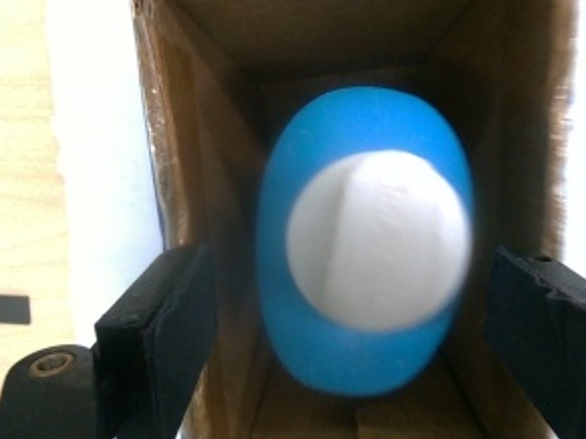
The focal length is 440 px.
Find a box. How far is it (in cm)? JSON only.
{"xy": [242, 57], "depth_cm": 17.8}
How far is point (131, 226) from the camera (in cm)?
27.7
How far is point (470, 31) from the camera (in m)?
0.154
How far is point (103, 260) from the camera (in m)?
0.282
